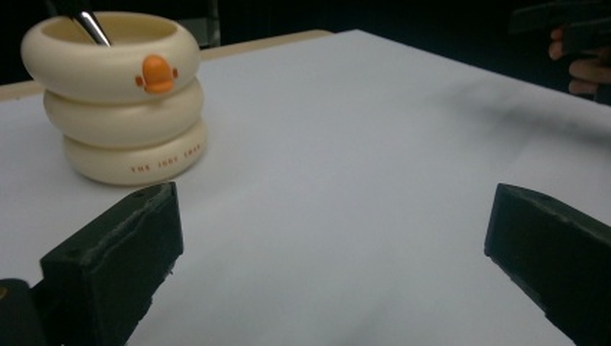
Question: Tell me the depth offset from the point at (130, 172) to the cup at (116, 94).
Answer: Approximately -4 centimeters

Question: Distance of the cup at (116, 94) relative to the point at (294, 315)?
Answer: Approximately 16 centimeters

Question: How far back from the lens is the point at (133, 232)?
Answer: Approximately 6 centimeters

